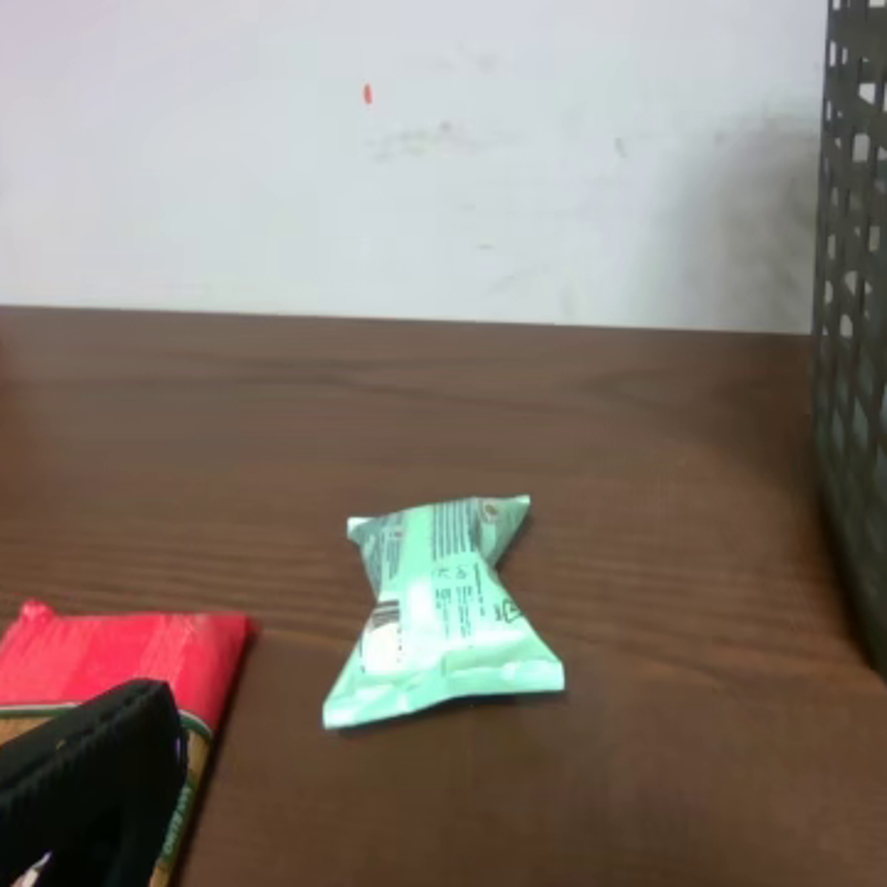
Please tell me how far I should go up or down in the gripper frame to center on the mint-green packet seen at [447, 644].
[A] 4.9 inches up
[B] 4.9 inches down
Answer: B
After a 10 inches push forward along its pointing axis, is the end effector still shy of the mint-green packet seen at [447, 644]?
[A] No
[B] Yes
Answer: A
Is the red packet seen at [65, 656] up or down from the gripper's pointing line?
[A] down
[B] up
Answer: A
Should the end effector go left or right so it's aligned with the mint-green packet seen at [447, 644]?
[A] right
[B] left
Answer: B
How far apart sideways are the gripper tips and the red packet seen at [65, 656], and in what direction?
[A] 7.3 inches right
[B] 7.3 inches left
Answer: B
